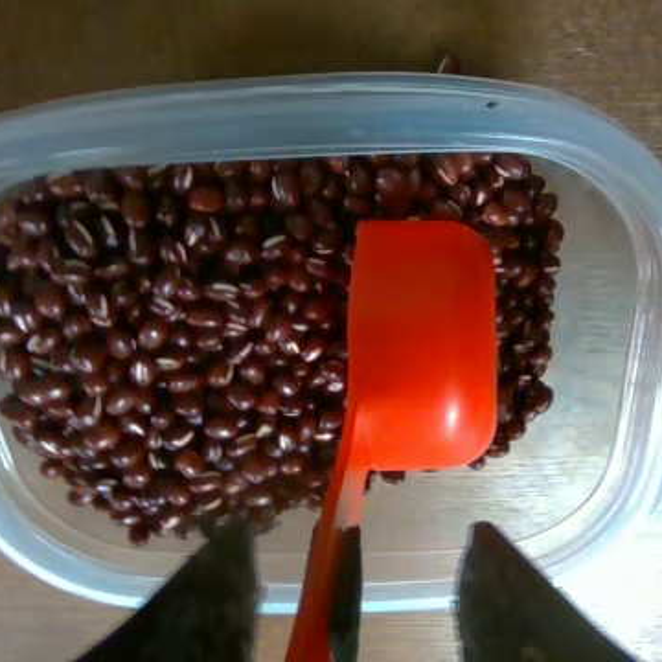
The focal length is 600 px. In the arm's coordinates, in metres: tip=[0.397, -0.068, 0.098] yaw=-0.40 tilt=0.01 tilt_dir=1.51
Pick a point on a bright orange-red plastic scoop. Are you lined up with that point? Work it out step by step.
Bright orange-red plastic scoop: at (422, 341)
Going straight down, the gripper lands at: (366, 455)
Offset right in the picture ~ 0.011 m
Offset up in the picture ~ 0.021 m
Picture right, in the arm's axes = (cos(yaw), sin(yaw)) = (cos(-0.40), sin(-0.40)) = (0.921, -0.389)
Picture up, in the arm's axes = (-sin(yaw), cos(yaw)) = (0.389, 0.921)
Move = offset right * picture right + offset up * picture up = 0.011 * (0.921, -0.389) + 0.021 * (0.389, 0.921) = (0.018, 0.015) m
Goal = tip + move = (0.397, -0.068) + (0.018, 0.015) = (0.415, -0.053) m
Distance to move = sqrt(0.018**2 + 0.015**2) = 0.023 m
Lined up (within 0.02 m)? 0.023 >= 0.02, so no
